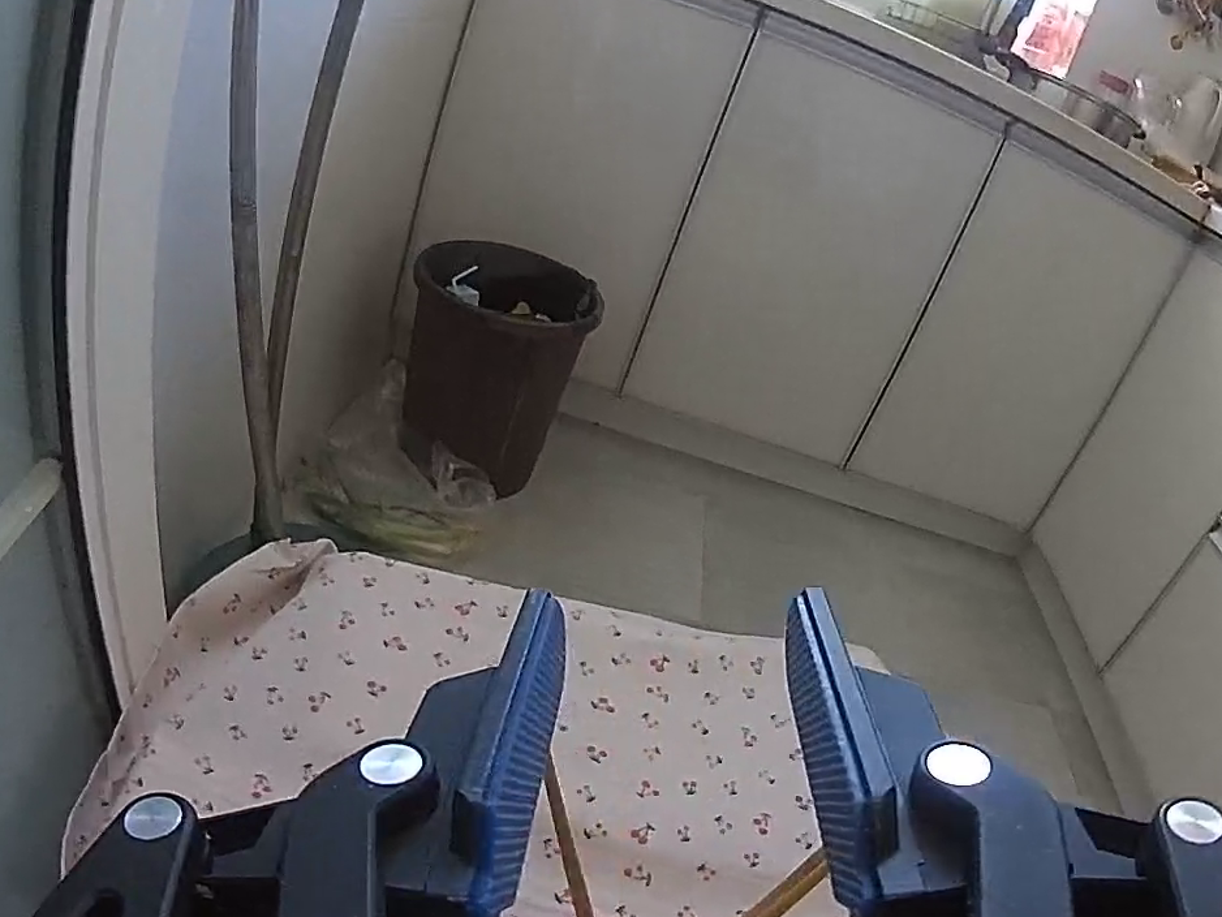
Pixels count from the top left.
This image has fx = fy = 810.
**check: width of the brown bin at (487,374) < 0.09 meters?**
no

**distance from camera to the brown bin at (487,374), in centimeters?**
98.5 centimeters from the camera.

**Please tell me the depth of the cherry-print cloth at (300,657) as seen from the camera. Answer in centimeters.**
Depth: 48.5 centimeters.

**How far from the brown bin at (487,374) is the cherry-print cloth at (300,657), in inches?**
Roughly 21.5 inches in a straight line.

